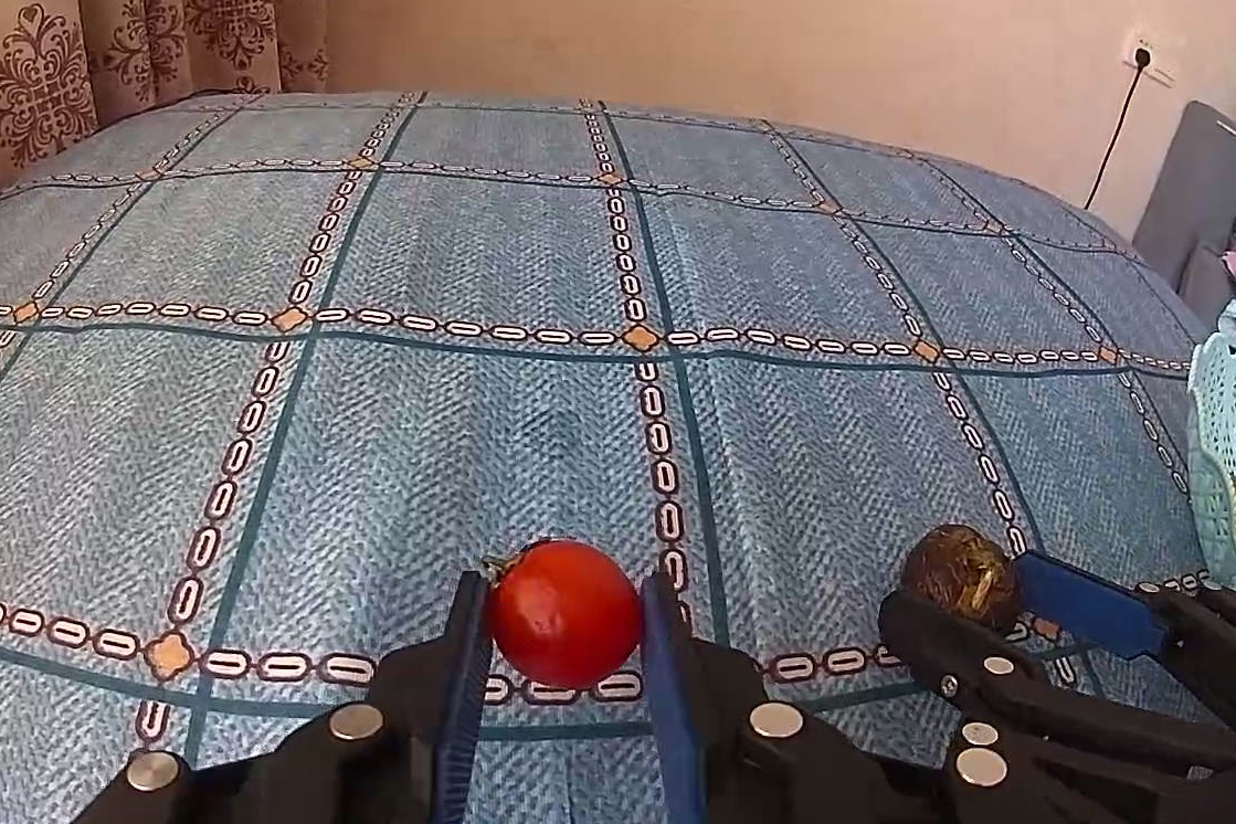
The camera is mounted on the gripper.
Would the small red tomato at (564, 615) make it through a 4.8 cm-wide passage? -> Yes
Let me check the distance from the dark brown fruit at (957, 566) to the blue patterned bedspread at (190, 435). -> 22.6 cm
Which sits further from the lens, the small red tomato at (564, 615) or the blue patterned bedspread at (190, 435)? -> The blue patterned bedspread
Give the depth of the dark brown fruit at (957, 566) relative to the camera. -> 15.9 cm
